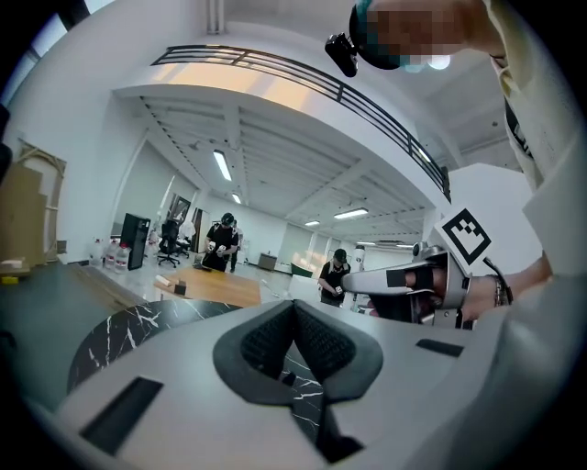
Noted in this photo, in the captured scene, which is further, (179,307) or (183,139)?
(183,139)

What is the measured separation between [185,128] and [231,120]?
138.6 centimetres

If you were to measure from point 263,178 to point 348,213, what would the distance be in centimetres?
241.0

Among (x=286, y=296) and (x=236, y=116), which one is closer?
(x=236, y=116)

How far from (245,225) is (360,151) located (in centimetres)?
522.4

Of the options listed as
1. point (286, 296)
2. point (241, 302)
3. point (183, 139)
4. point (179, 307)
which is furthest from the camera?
point (286, 296)

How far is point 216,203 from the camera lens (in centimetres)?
553.8

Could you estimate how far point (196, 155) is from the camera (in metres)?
3.012

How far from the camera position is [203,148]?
261.0cm

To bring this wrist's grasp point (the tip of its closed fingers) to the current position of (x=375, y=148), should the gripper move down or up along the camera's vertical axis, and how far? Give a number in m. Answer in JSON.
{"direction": "up", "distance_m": 1.094}

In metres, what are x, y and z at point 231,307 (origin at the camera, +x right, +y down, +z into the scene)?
(-0.327, 0.403, 0.665)

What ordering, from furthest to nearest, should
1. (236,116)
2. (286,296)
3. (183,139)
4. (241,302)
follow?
1. (286,296)
2. (183,139)
3. (236,116)
4. (241,302)

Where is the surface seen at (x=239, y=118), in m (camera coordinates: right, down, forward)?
(-0.784, -1.731, 1.666)

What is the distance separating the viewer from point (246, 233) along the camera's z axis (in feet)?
18.982

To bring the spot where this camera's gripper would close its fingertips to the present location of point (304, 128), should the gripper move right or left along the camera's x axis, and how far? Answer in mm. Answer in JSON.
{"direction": "right", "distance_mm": 136}

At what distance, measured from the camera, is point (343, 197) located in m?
3.339

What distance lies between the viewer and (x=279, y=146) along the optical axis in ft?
7.085

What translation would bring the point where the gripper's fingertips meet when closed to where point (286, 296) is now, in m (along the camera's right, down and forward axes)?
(-0.159, 1.843, 3.762)

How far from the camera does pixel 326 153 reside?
203.3 centimetres

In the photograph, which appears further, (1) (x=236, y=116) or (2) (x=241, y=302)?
(1) (x=236, y=116)

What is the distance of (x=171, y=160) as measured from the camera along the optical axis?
2.783 m

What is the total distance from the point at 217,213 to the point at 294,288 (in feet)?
14.542

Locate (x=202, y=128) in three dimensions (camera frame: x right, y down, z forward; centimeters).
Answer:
(-165.6, -194.8, 192.1)

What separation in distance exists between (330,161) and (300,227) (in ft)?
13.459

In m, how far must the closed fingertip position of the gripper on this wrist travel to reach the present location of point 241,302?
1.440

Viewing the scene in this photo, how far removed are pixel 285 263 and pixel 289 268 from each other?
0.895 feet

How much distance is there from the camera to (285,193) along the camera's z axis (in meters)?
4.107
